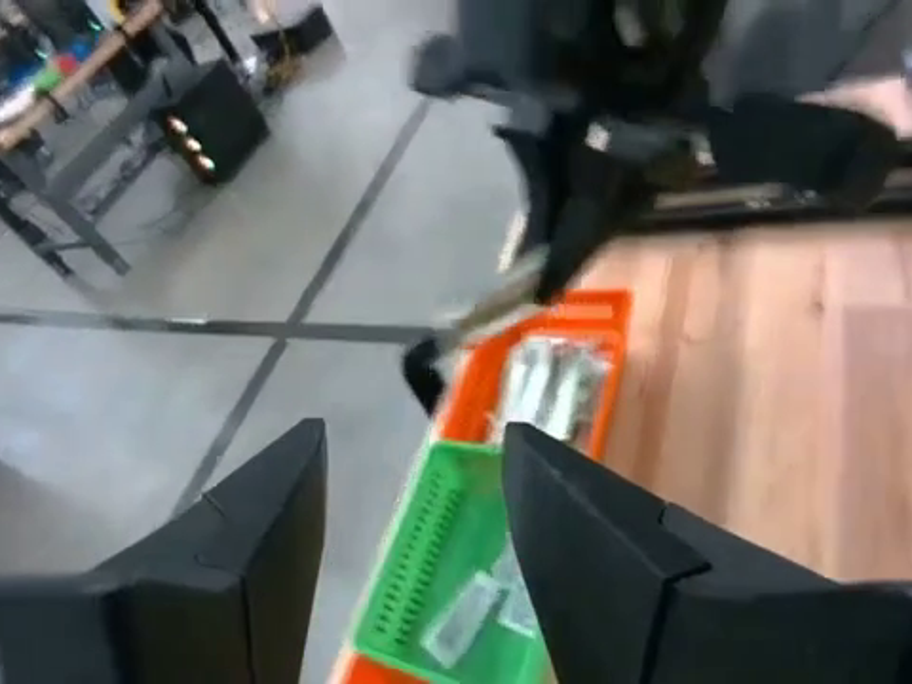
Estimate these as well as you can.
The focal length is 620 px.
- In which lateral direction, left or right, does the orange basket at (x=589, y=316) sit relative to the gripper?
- Should be right.
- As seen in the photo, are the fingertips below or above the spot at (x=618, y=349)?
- The fingertips appear below the spot at (x=618, y=349) in the photo.
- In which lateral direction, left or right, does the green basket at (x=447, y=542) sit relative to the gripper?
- Should be right.
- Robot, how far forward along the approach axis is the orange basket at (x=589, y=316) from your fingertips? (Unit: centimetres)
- 36.1 centimetres.
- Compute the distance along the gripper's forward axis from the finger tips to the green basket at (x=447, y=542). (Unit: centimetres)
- Something like 27.4 centimetres.
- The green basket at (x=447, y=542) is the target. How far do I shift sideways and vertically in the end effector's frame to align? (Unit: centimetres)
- It's 4.3 centimetres right and 22.9 centimetres down.
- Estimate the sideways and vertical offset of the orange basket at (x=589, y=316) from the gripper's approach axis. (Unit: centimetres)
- Go 15.7 centimetres right and 8.5 centimetres down.
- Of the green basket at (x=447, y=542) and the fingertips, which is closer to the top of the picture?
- The fingertips are closer to the top edge than the green basket at (x=447, y=542).
